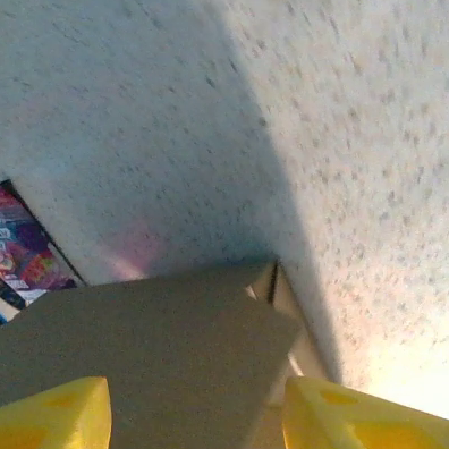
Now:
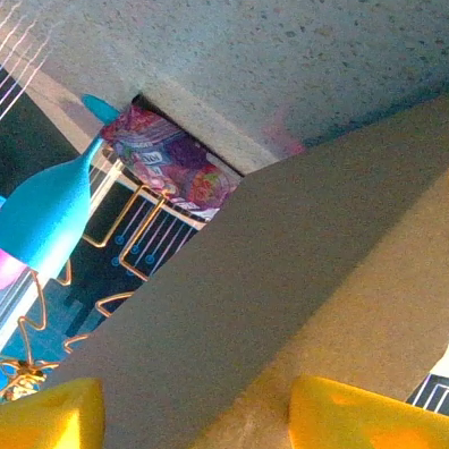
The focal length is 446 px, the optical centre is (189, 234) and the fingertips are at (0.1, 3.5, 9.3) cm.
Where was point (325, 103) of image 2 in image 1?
[143, 219]
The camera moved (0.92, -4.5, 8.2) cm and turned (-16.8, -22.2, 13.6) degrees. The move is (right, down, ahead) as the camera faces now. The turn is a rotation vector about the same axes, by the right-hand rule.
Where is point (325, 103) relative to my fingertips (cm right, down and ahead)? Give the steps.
In image 1: (143, 219)
Lens distortion: small
With the camera's turn undone = (143, 219) rotated by (16.8, 22.2, -13.6) degrees = (302, 70)
Parallax in y = 70 − 103 = -33 px
Pixels from centre = 70 − 234 = -164 px
Depth = (focal length × move down − pixels from centre × move ahead) ÷ parallax = (446 × (-4.5) − (-164) × 8.2) ÷ (-33) = (-2007 − (-1344.8)) ÷ (-33) = -662.2 ÷ (-33) = 20.1 cm
Right of the camera = (x − centre x) × depth ÷ focal length = (325 − 189) × 20.1 ÷ 446 = 6.1 cm
Down from the camera = (y − centre y) × depth ÷ focal length = (103 − 234) × 20.1 ÷ 446 = -5.9 cm
From the fingertips = (right, down, depth) − fingertips = (6.1, -5.9, 20.1) − (0.1, 3.5, 9.3) = (6.0, -9.4, 10.8) cm
Between the fingers? no
